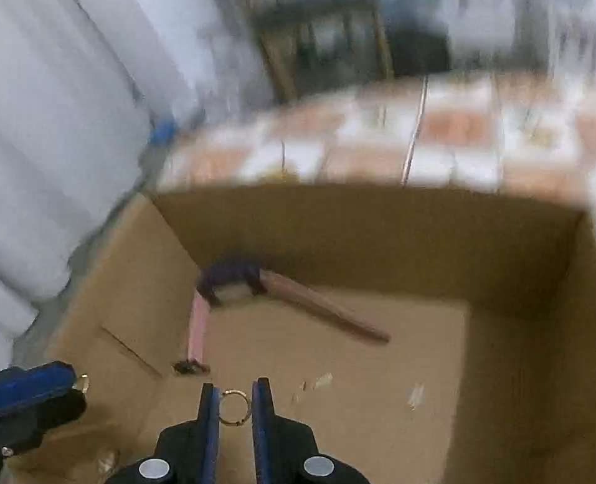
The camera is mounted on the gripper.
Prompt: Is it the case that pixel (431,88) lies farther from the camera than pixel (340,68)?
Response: nope

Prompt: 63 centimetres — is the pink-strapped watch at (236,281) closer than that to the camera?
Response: yep

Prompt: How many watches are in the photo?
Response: There is one watch.

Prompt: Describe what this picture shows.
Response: A gripper with a small gold ring at its tips reaches into an open cardboard box where a watch with a pink strap lies, with an orange-and-white checked surface behind the box.

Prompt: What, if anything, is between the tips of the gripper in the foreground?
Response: A thin gold-coloured ring is between the gripper's tips.

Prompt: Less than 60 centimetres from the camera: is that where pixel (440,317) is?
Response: yep

